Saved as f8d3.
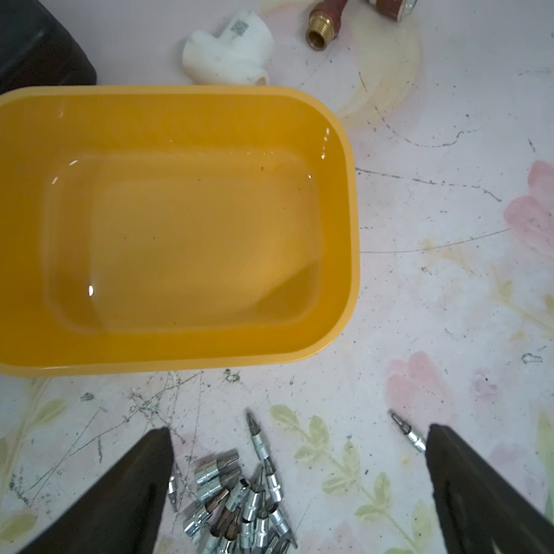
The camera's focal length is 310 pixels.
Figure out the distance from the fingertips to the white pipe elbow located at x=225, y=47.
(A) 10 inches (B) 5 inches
A
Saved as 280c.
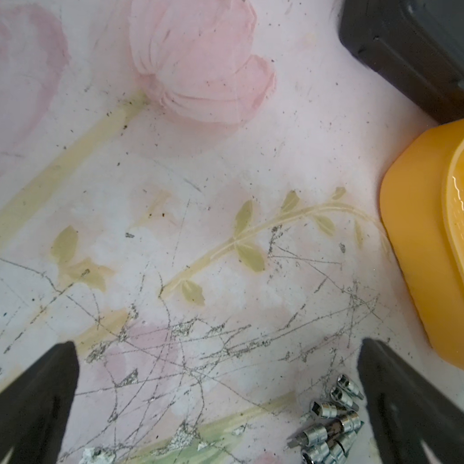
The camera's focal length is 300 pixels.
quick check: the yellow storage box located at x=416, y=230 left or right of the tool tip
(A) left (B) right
B
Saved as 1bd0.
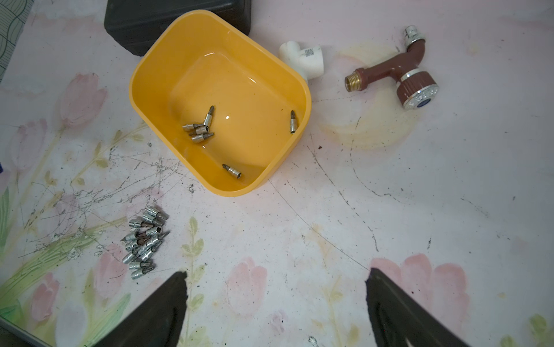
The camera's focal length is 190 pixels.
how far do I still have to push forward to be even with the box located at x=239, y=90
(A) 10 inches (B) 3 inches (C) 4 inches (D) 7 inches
A
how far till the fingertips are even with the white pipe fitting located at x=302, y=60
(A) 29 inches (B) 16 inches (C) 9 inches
C
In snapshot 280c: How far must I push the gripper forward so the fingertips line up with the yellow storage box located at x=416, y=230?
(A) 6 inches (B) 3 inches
A
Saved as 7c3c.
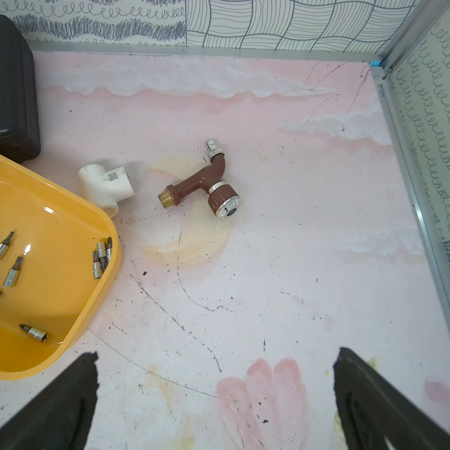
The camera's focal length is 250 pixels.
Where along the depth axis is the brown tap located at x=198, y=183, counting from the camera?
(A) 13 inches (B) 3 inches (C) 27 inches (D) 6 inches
A
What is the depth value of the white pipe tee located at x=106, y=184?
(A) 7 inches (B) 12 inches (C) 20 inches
B
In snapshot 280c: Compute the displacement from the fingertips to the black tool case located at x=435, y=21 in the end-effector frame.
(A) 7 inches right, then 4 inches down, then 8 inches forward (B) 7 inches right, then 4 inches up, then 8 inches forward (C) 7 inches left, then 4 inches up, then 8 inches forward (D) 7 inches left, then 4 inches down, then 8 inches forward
B
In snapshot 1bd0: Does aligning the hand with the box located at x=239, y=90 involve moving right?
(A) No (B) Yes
A
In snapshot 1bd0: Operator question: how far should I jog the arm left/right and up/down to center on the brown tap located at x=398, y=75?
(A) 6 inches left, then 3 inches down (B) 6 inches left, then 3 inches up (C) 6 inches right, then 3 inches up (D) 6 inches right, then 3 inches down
C
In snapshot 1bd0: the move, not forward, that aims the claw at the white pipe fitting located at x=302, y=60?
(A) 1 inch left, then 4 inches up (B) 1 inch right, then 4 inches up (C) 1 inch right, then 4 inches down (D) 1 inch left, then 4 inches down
B
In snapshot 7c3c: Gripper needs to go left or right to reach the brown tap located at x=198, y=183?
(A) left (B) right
A
